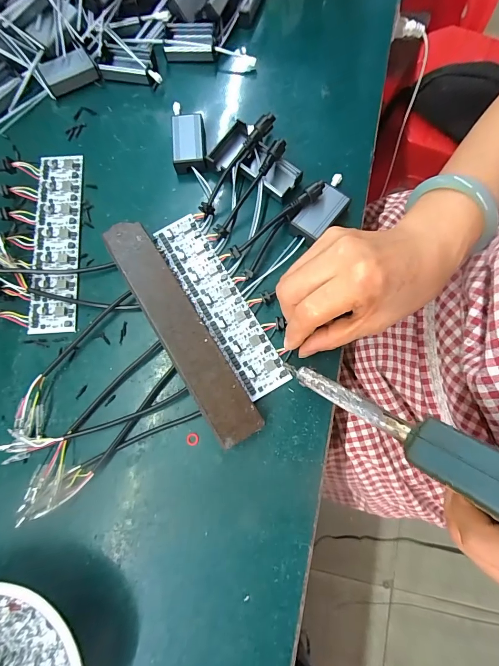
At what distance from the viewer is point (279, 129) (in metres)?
0.320

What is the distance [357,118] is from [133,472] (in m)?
0.378

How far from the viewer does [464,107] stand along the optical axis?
53.9 centimetres

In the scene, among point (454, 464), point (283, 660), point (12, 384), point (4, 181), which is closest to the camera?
point (454, 464)

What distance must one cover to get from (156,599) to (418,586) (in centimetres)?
93.7

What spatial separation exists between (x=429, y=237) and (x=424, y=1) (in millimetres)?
1424

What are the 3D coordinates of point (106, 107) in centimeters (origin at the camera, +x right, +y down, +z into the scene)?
(-14.3, -22.6, 33.1)

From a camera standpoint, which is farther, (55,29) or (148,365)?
(55,29)

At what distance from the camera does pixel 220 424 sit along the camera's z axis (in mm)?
236

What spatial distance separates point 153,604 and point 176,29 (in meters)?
0.515

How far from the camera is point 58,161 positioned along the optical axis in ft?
1.047

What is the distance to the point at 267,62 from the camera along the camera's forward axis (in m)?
0.338

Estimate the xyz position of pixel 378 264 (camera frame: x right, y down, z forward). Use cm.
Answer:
(7.6, -4.0, 19.6)

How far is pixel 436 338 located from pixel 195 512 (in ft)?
0.808

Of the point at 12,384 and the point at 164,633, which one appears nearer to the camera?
the point at 164,633

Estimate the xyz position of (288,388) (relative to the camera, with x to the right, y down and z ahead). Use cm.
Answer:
(3.2, 4.5, 26.8)

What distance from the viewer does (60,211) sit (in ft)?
1.007

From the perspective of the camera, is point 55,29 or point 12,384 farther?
point 55,29

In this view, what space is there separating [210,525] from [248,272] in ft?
0.658

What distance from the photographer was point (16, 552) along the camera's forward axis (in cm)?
24.9

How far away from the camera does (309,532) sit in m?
0.249

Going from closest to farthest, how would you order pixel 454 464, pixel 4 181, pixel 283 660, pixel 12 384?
pixel 454 464
pixel 283 660
pixel 12 384
pixel 4 181

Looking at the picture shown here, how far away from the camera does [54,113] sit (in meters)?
0.332
